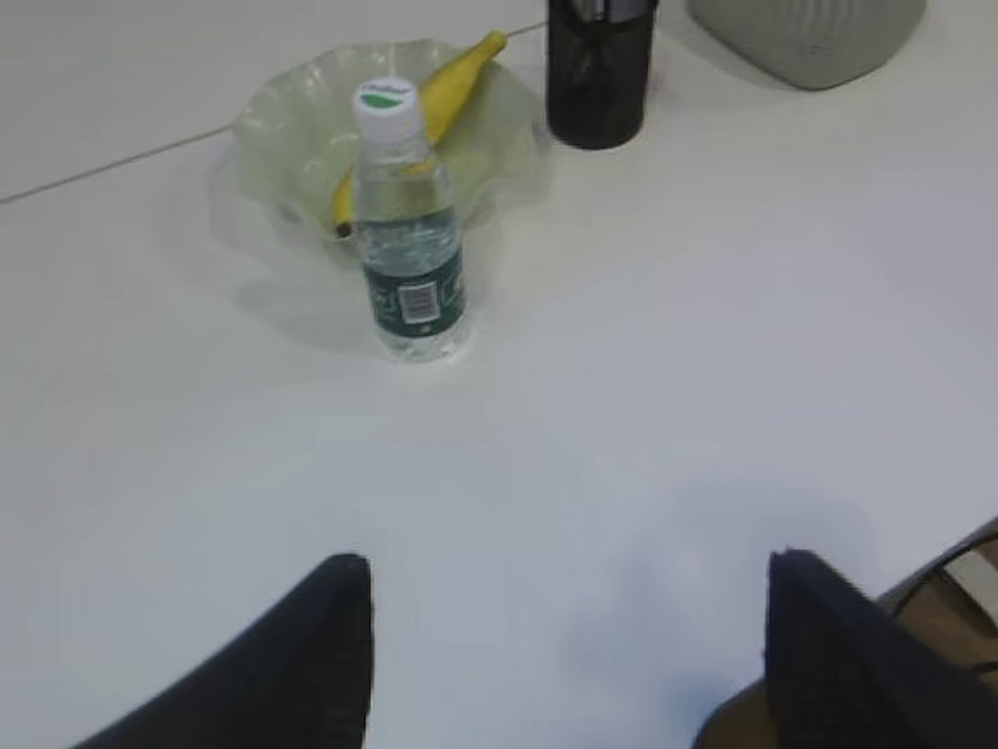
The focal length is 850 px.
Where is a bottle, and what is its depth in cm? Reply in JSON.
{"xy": [406, 221], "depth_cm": 45.9}
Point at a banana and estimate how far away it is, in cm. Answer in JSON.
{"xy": [444, 94], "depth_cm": 63.3}
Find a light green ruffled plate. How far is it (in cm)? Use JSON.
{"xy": [295, 130], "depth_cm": 63.9}
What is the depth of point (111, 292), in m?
0.584
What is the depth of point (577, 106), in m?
0.653
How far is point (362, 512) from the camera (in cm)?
48.1
